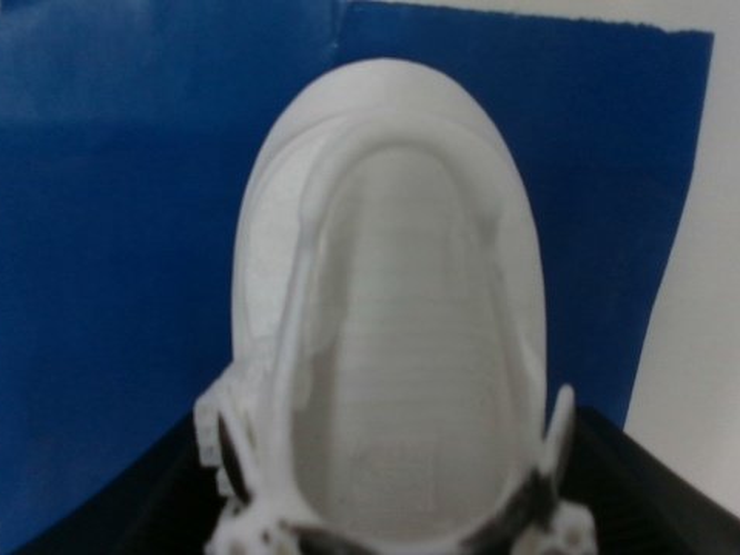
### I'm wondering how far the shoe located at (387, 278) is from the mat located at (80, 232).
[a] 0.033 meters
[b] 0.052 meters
b

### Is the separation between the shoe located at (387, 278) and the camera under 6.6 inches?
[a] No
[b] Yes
b

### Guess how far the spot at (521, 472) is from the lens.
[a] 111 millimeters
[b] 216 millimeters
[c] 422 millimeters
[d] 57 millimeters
a

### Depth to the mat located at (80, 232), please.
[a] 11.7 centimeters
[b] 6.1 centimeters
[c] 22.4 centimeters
a

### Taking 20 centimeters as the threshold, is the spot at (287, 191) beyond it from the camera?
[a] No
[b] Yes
a

